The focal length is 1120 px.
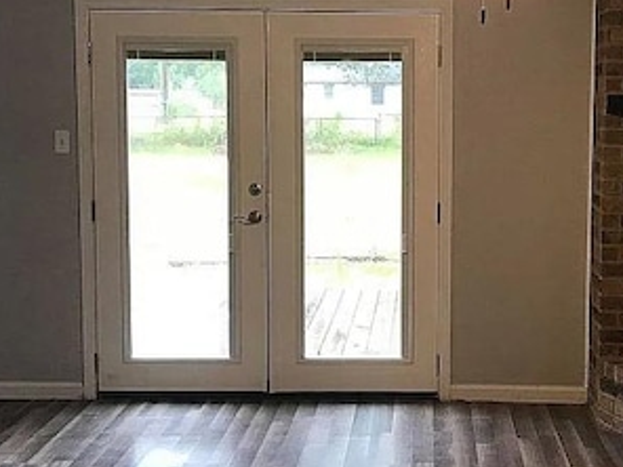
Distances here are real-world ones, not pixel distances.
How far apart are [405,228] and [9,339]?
2021 millimetres

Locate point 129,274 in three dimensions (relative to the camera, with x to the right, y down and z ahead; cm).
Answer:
(-88, 20, 560)

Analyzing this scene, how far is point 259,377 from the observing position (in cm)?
559

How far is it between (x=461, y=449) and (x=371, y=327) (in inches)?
38.1

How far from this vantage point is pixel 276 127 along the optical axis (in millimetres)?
5397

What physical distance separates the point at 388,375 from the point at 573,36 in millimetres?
1864

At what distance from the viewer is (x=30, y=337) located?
5.68m

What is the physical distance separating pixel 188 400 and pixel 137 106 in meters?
1.45

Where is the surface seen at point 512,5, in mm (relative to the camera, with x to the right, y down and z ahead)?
(942, -1072, 5196)

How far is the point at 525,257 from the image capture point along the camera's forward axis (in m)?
5.35

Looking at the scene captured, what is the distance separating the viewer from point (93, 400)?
222 inches

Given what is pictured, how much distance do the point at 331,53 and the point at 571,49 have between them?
3.72ft

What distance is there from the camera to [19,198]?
5591 mm

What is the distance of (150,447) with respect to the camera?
16.0 feet

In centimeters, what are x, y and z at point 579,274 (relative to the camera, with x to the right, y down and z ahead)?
(129, 20, 531)

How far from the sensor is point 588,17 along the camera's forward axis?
16.9 ft

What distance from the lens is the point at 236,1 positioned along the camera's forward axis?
533 cm

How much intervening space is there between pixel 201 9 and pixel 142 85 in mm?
462
